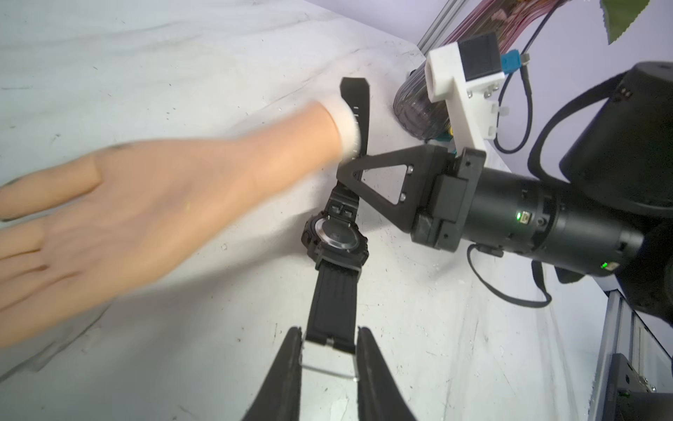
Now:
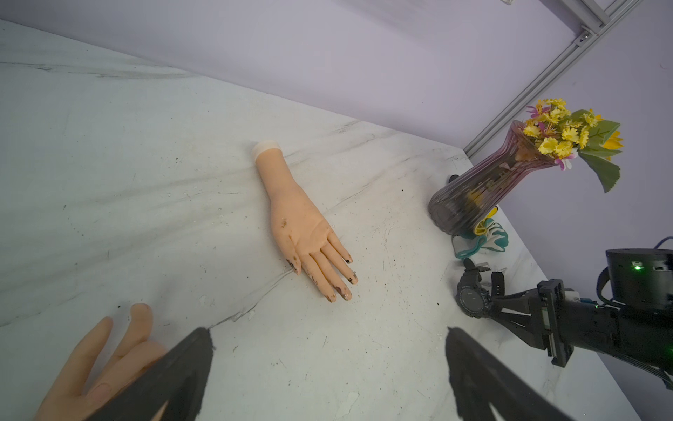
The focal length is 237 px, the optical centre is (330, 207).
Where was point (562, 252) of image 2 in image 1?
[527, 146]
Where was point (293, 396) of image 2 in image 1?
out of view
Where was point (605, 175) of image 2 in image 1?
[621, 10]
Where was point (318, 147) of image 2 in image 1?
[218, 20]
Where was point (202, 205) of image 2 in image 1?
out of view
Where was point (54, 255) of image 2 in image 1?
out of view
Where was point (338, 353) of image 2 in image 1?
hidden
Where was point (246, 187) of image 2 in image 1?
[55, 78]
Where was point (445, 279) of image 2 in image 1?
hidden
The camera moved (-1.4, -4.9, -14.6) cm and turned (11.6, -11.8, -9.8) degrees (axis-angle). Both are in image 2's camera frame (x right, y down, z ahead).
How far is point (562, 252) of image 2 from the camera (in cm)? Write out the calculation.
In image 1: (527, 146)
Lens distortion: small
With the camera's turn undone = (527, 146) rotated by (-11.6, 11.8, 9.8) degrees = (628, 233)
Parallax in x = 628 − 562 = 66 px
Pixels from centre = 628 − 330 = 298 px
Depth = (focal length × move right − pixels from centre × move ahead) / parallax = (237 × (-1.4) − 298 × (-14.6)) / 66 = (-331.8 − (-4350.8)) / 66 = 4019 / 66 = 60.9 cm
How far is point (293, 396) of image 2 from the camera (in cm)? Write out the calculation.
In image 1: out of view, so can't triangulate
Depth ≈ 25.1 cm
